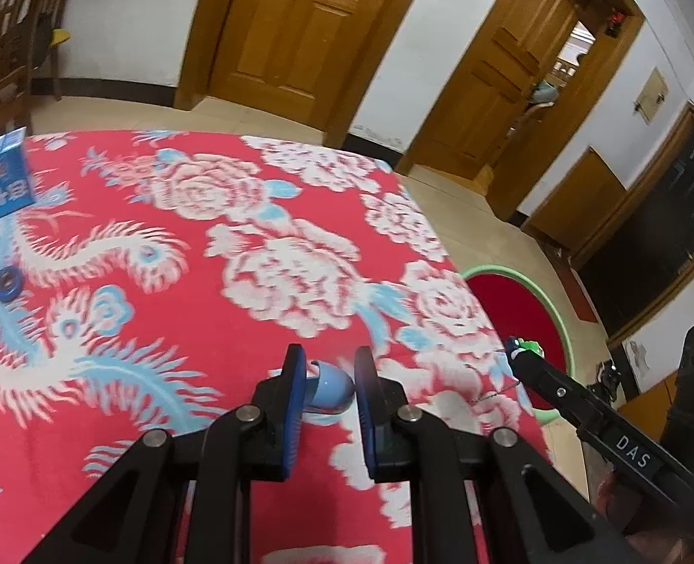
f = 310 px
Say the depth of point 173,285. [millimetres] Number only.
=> 193
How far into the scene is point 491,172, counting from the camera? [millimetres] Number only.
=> 2564
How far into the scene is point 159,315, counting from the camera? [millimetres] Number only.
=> 176
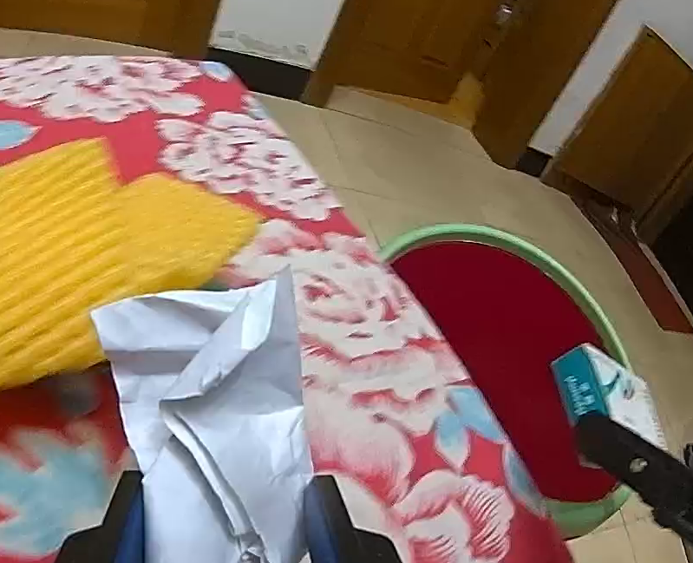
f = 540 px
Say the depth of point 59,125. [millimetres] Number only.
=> 271
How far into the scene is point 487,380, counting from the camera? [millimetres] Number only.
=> 500
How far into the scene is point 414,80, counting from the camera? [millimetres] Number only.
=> 2216
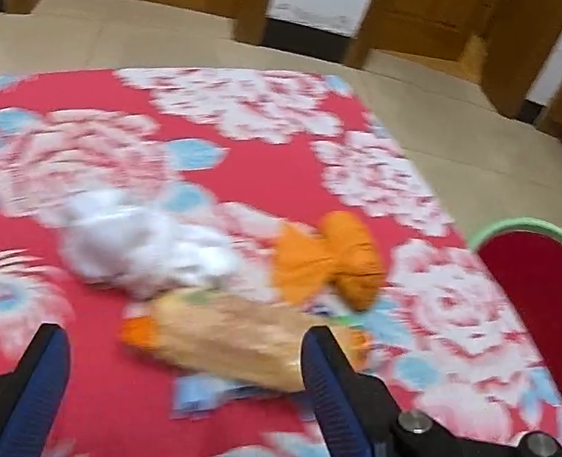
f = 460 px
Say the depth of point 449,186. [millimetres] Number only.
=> 1428
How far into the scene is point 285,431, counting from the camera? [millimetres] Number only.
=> 198
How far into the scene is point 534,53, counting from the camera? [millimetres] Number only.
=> 1824
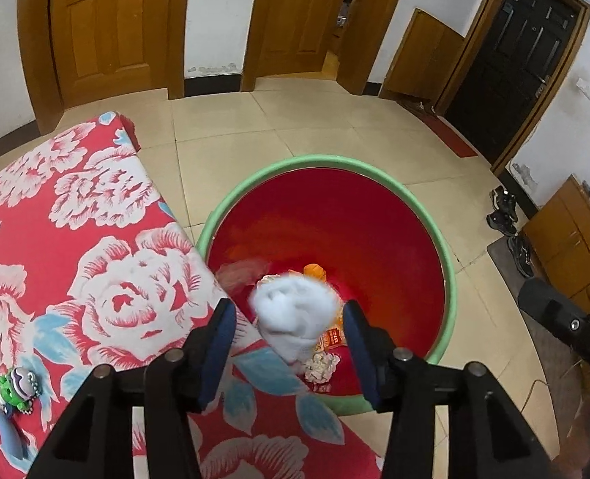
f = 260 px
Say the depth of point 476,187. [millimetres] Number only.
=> 1434
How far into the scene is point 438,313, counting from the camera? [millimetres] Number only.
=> 213
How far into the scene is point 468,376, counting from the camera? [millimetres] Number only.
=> 61
